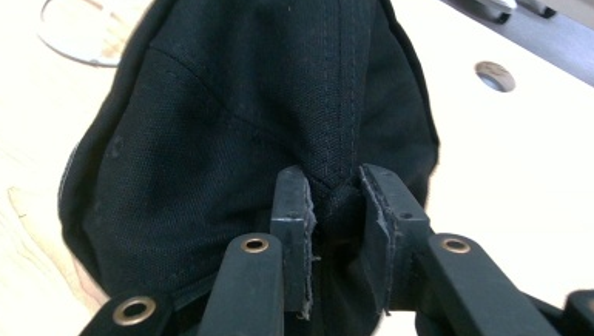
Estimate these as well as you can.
Q: How far into the scene is the spot at pixel (480, 238), counting from the camera? Use inches.
A: Looks like 9.5 in.
Q: Compared with the spot at pixel (252, 253), is the spot at pixel (582, 190) closer to the camera? True or false?
A: False.
Q: Compute the depth of the spot at pixel (104, 82) in camera coordinates. Use inches.
A: 10.3 in.
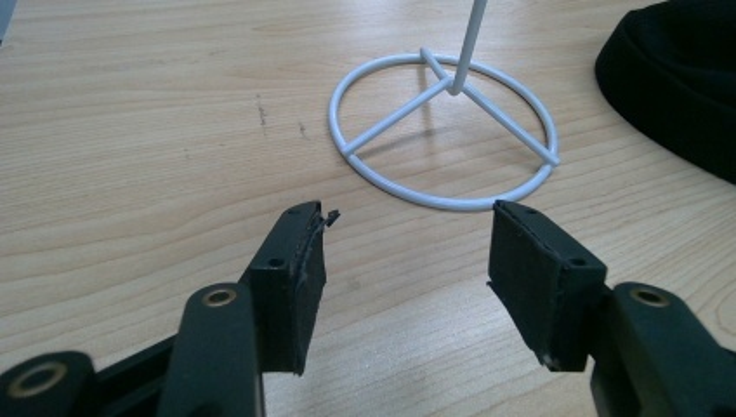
Q: How far into the scene is the spot at pixel (56, 42), counting from the camera? Use inches.
A: Looks like 10.1 in.
Q: Compared with the spot at pixel (669, 70), is the spot at pixel (332, 245) closer to the camera? True or false?
A: True.
Q: Compute the depth of the spot at pixel (686, 183) in camera coordinates. Use inches.
A: 8.4 in.
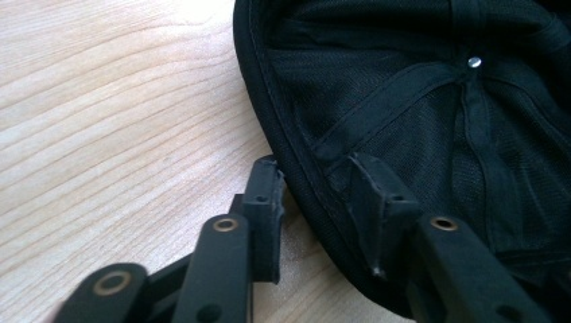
Q: How far into the scene is the spot at pixel (474, 100), counting from the camera? Use inches.
A: Looks like 5.5 in.
Q: Compared with the spot at pixel (82, 63), is the spot at pixel (318, 171) closer to the camera? True or false?
A: True.
Q: Compute the depth of the spot at pixel (100, 170) in camera coordinates. Use inches.
A: 4.5 in.
